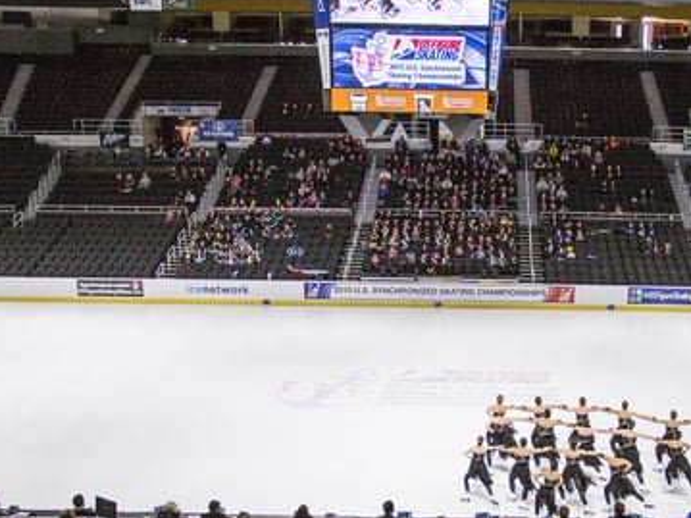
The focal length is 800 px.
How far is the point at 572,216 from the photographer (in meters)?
26.8

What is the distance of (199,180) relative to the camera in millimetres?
30146

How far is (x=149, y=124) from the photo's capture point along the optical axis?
114 ft

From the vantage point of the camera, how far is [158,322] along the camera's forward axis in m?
22.9

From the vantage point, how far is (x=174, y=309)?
969 inches

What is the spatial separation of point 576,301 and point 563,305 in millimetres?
434

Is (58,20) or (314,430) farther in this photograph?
(58,20)

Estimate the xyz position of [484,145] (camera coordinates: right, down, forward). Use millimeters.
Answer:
(5367, -4400, 30382)

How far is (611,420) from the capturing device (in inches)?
593

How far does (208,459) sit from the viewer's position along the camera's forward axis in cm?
1396

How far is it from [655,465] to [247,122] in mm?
23593

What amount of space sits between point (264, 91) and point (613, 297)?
59.2ft

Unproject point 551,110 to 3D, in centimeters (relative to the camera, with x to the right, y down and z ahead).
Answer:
(847, -611, 3193)

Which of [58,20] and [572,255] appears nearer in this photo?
[572,255]

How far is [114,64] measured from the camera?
36.2 m

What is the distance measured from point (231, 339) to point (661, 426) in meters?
10.9

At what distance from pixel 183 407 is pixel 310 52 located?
2308 cm

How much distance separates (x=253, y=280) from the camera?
25.0 m

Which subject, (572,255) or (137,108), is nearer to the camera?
(572,255)

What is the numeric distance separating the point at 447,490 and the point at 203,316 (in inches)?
492

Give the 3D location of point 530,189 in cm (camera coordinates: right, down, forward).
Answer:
(677, -254, 2862)

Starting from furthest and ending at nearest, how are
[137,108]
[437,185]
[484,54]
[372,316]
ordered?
[137,108], [437,185], [372,316], [484,54]

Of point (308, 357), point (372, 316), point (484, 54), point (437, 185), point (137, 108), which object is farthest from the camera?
point (137, 108)
